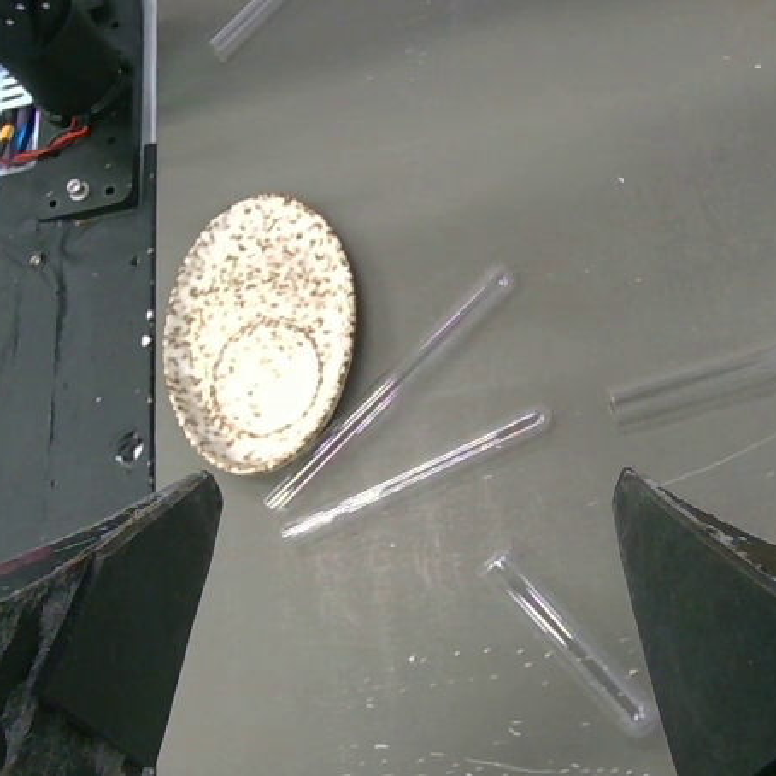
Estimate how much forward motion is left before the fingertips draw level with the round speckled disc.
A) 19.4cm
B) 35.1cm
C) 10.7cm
A)
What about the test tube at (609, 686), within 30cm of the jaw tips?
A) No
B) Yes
B)
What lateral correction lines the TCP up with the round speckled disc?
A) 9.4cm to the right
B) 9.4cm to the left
B)
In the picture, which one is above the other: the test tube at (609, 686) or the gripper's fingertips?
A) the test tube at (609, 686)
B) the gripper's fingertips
B)
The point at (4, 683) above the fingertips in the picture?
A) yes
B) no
B)
